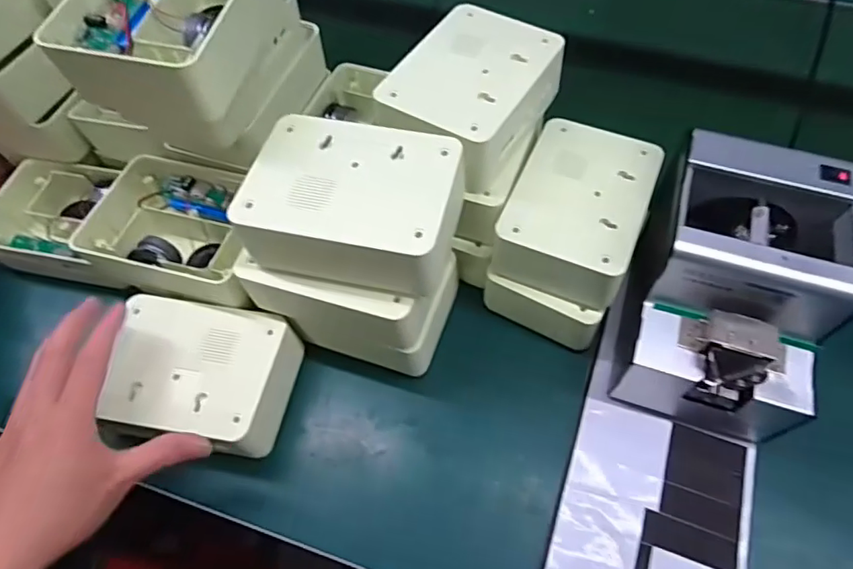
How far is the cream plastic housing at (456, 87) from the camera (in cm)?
43.3
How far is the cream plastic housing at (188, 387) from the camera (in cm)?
42.4
